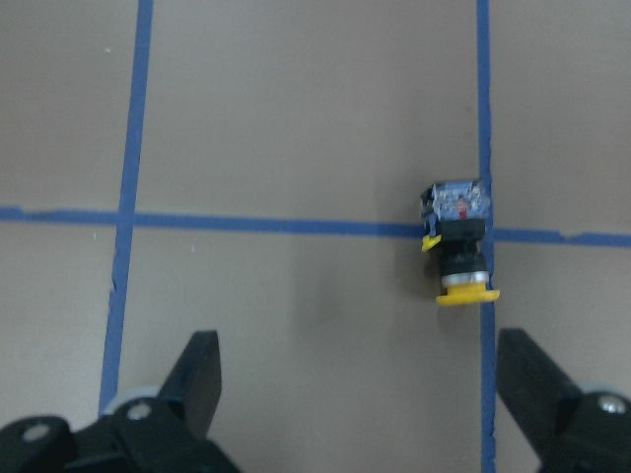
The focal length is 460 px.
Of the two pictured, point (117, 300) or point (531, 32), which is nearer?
point (117, 300)

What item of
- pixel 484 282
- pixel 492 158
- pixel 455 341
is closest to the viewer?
pixel 484 282

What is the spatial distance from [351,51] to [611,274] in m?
0.241

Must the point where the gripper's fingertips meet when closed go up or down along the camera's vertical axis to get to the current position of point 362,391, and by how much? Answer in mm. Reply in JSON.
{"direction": "down", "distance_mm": 61}

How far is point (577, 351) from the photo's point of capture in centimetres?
31.2

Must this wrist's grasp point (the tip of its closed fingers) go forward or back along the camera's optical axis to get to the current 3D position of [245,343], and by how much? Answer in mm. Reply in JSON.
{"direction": "forward", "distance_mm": 131}

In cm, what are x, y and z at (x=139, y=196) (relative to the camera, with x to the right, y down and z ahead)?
(-11.8, -2.5, 29.5)

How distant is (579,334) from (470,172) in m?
0.133

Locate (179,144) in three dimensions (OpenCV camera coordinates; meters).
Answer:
(-0.094, -0.060, 0.303)

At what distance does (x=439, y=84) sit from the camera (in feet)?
1.077

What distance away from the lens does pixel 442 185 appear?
29.2cm

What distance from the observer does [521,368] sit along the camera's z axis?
4.96 inches

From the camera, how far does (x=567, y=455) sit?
0.081m

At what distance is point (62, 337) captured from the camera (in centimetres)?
27.9

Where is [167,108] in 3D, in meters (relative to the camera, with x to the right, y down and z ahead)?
(-0.103, -0.084, 0.305)

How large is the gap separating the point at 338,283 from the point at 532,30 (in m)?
0.239

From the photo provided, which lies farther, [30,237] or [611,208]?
[611,208]

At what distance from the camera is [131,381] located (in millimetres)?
280

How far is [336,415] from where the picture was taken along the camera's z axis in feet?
0.950

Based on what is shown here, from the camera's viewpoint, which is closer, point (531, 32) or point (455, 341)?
point (455, 341)

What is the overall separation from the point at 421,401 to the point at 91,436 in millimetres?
235

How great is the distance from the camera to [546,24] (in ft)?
1.129

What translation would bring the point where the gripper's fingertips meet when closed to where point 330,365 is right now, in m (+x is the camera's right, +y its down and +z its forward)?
(-0.007, 0.044, 0.134)

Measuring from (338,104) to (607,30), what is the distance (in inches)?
8.62

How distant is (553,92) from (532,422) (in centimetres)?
29.1

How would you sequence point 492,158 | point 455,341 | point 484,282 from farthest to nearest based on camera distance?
point 492,158
point 455,341
point 484,282

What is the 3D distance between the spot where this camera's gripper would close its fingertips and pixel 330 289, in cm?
14.1
